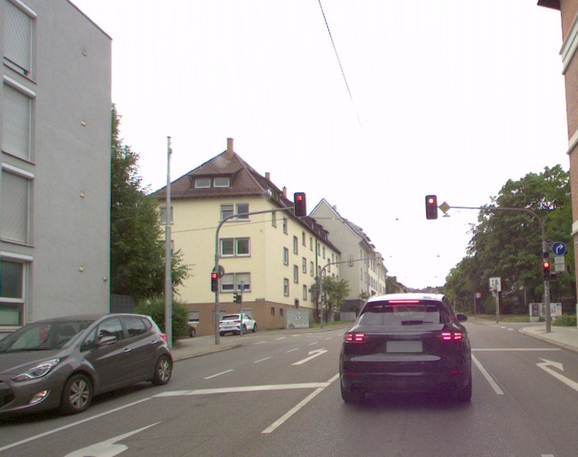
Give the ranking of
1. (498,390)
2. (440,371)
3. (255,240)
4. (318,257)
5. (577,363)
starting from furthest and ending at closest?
(318,257), (255,240), (577,363), (498,390), (440,371)

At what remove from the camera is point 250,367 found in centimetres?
1274

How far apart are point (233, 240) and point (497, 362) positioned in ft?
109

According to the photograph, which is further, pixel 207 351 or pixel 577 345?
pixel 207 351

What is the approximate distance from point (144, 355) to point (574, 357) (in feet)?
33.0

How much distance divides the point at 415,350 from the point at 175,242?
38670 millimetres

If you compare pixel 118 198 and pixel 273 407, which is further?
pixel 118 198

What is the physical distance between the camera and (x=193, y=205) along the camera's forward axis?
143 ft

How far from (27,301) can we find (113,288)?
5096 millimetres

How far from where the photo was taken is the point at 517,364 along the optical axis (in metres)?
9.80

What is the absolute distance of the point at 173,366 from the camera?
11429 millimetres

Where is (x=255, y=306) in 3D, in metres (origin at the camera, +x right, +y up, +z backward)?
(-2.41, -6.38, -40.51)

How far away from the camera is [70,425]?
7.59 meters

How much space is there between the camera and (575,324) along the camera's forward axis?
19937 millimetres

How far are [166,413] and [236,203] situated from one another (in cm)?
3558

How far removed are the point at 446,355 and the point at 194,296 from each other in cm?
3749

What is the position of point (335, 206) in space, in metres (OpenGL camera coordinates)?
(7.92, 3.44, -78.35)

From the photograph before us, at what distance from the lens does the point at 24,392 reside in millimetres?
8590

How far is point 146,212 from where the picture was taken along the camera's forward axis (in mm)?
24770

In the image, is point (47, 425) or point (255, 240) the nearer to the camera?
point (47, 425)

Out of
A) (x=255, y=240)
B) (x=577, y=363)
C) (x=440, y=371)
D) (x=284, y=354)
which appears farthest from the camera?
(x=255, y=240)

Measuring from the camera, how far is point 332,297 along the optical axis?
54.2 meters

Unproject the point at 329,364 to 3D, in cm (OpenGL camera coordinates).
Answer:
(100, -333, -1170)
